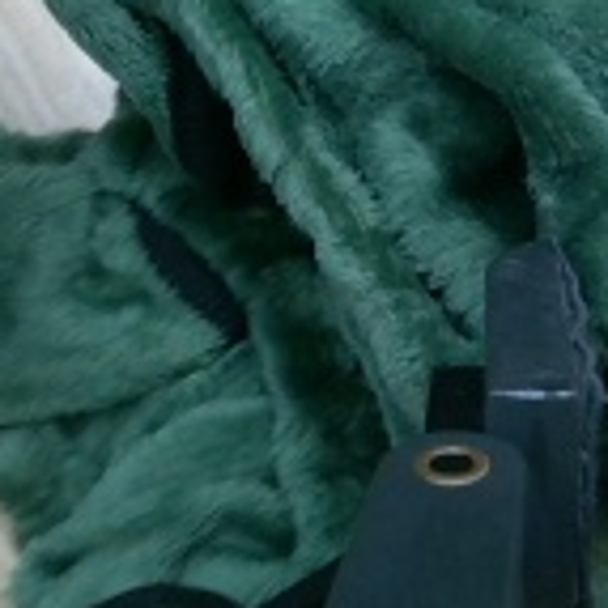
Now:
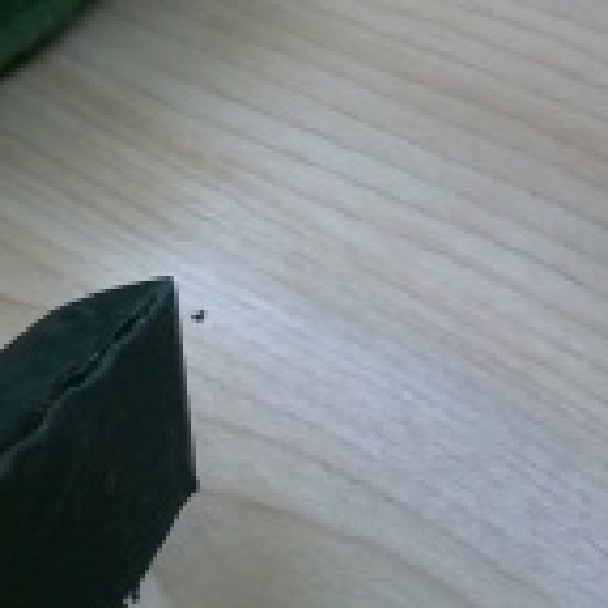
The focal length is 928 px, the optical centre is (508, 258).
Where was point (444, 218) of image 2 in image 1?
out of view
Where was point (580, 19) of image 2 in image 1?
out of view
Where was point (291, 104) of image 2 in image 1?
out of view
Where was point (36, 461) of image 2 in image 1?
on the gripper
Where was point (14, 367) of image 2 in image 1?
on the gripper
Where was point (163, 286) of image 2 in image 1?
on the gripper
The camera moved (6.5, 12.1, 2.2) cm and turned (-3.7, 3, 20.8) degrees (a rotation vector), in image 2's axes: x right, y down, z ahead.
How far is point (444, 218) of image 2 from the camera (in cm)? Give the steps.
Same point in image 1: out of view, so can't triangulate
Depth by eye ~ 13.6 cm
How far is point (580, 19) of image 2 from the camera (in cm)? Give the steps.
Same point in image 1: out of view, so can't triangulate
Depth by eye ~ 15.4 cm
